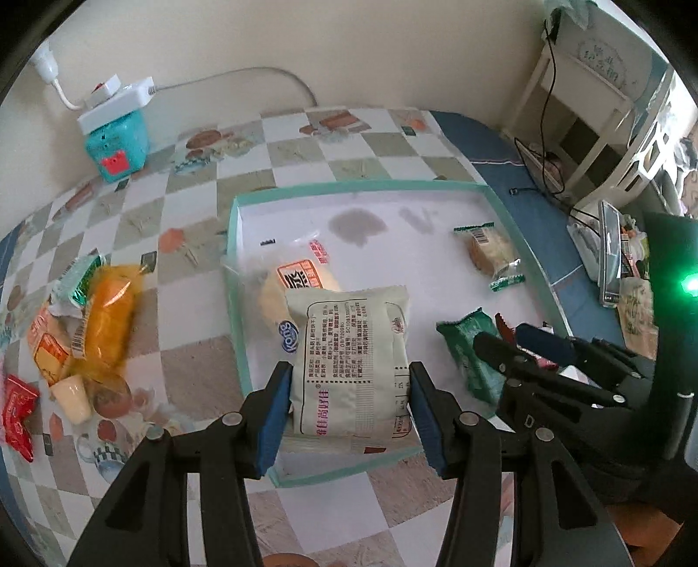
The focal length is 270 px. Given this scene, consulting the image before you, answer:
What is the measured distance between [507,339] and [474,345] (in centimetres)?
6.5

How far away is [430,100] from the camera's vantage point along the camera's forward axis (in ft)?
1.299

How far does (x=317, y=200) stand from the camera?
0.245 meters

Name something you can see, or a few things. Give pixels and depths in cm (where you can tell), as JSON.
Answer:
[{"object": "cream snack packet", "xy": [349, 358], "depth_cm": 11.1}, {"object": "white power strip", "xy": [118, 105]}, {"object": "red packet", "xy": [18, 410]}, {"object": "orange packet", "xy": [107, 319]}]

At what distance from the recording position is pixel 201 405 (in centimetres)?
16.7

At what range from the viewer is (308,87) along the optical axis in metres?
0.317

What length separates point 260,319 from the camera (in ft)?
0.646

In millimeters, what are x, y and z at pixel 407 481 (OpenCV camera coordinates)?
(45, 137, 165)

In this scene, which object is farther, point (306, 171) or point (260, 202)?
point (306, 171)

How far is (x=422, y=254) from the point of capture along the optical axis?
0.249m

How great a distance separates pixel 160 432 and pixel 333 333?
0.267ft

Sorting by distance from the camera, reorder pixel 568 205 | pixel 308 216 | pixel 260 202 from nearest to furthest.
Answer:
pixel 260 202
pixel 308 216
pixel 568 205

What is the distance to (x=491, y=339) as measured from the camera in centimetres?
15.1

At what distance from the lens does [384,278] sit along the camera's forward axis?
0.231 metres

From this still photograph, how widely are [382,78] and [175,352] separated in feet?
1.591

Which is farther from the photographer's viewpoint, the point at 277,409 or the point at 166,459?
the point at 277,409

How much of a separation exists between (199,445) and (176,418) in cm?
13.5

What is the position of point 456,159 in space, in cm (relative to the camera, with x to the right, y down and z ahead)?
(16.3, -20.9, 33.9)
